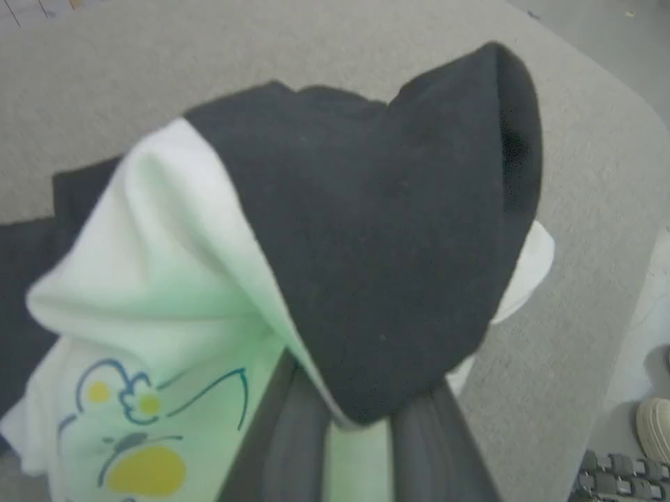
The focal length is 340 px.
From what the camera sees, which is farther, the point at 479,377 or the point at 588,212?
the point at 588,212

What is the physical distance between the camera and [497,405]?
193 mm

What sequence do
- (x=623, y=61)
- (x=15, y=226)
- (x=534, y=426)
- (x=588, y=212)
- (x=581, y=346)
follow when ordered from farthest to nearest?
(x=623, y=61), (x=588, y=212), (x=581, y=346), (x=534, y=426), (x=15, y=226)

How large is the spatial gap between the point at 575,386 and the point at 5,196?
0.347 m

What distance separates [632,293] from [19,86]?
1.530 feet

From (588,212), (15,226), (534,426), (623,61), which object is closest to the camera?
(15,226)

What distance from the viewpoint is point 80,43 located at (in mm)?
250

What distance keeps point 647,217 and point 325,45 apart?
333 mm

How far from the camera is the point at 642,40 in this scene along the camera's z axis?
1508 millimetres

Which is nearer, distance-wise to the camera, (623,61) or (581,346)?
(581,346)

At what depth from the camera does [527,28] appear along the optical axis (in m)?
0.404

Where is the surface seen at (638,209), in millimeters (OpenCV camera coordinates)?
(277, -38, 299)

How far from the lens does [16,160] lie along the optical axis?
0.620ft

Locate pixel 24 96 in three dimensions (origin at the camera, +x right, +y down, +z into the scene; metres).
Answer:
(-0.201, -0.100, 0.214)

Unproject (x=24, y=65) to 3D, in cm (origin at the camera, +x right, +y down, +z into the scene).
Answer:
(-21.6, -12.9, 22.8)

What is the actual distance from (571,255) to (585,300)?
3.4 centimetres

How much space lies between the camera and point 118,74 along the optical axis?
0.238 m

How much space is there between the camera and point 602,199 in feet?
0.960

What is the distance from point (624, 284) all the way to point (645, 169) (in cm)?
15.1

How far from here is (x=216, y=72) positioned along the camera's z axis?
0.844 feet

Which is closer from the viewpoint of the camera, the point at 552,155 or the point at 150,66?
the point at 150,66

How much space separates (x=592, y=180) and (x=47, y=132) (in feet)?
1.369

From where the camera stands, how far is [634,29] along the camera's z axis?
61.20 inches
